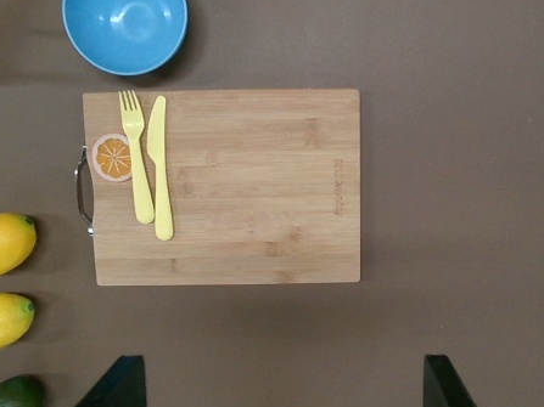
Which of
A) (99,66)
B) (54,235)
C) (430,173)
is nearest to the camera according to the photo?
(99,66)

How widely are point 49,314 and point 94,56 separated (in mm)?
330

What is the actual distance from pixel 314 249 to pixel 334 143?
0.432 feet

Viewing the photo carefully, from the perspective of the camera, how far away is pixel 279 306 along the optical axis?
1.991ft

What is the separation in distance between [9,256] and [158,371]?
0.750ft

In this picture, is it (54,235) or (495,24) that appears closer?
(495,24)

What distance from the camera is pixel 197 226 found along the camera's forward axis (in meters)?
0.589

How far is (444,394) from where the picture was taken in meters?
0.122

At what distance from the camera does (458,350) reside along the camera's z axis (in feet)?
1.967

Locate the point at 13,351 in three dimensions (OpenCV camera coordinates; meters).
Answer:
(-0.330, 0.190, 0.642)

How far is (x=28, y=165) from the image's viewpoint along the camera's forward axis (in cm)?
60.1

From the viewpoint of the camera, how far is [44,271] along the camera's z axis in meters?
0.621

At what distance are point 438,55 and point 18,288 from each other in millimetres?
597

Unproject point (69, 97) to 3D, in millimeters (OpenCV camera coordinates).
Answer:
(-241, -128, 584)

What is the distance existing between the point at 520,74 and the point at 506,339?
33.9 cm

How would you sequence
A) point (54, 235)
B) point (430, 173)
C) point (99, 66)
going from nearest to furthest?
1. point (99, 66)
2. point (430, 173)
3. point (54, 235)

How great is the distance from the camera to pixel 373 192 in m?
0.576

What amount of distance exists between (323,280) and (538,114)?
1.098 ft

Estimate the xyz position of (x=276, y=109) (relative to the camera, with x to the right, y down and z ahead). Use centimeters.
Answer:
(0.7, -11.1, 55.8)

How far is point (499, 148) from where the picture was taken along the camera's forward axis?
0.556m

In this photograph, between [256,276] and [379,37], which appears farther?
[256,276]

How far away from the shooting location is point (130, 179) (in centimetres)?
58.3
